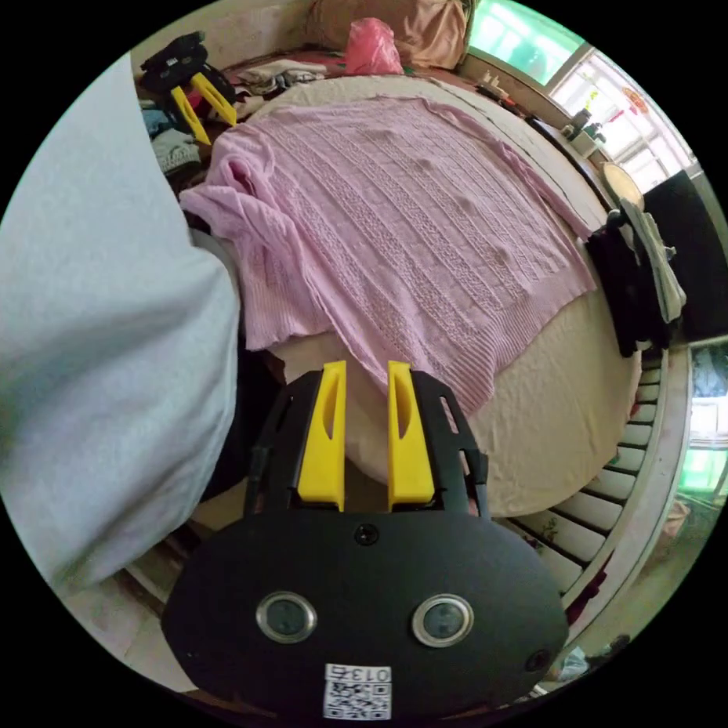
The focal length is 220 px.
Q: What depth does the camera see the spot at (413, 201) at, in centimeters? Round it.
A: 22
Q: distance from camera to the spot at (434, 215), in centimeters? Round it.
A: 22
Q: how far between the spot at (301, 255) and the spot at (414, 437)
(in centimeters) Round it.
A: 19
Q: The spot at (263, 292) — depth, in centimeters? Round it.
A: 20
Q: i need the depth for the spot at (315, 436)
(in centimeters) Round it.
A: 8
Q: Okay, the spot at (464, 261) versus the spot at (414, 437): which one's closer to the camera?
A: spot at (414, 437)
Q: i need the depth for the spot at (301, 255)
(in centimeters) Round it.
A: 19
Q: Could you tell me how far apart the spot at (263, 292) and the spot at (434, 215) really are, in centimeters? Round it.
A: 22
